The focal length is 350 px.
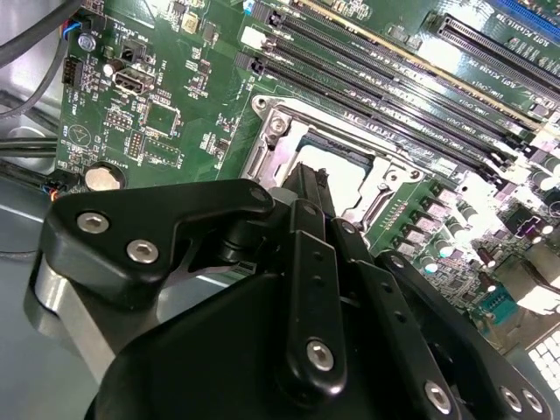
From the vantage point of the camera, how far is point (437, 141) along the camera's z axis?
181mm

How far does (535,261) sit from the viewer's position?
210 millimetres

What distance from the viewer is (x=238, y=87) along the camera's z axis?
0.174 meters

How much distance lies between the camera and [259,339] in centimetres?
7.0

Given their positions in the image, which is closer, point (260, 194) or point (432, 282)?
point (260, 194)

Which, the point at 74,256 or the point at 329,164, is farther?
the point at 329,164

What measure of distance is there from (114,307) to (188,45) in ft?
0.448

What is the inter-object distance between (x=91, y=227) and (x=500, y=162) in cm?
18.9

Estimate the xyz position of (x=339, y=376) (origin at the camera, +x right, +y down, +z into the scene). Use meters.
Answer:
(0.011, 0.030, 0.062)

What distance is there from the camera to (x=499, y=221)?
0.209m

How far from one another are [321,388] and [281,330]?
0.046 feet

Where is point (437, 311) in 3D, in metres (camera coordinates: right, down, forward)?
(0.047, 0.031, 0.102)

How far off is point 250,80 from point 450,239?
153mm

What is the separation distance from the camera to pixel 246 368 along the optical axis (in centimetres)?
6.3

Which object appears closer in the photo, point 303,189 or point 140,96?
point 303,189

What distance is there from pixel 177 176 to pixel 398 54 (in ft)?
0.438

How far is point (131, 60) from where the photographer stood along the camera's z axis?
16.2 cm

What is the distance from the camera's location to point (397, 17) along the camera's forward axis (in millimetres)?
155

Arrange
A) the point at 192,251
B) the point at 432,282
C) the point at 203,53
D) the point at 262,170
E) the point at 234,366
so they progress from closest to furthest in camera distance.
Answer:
the point at 234,366, the point at 192,251, the point at 203,53, the point at 262,170, the point at 432,282

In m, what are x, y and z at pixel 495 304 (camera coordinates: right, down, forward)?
(0.150, 0.066, 0.237)

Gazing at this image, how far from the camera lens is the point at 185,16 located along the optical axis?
0.513ft

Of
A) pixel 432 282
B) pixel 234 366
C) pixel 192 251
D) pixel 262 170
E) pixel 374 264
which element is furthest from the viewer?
pixel 432 282

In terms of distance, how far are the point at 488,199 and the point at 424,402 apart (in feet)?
0.573
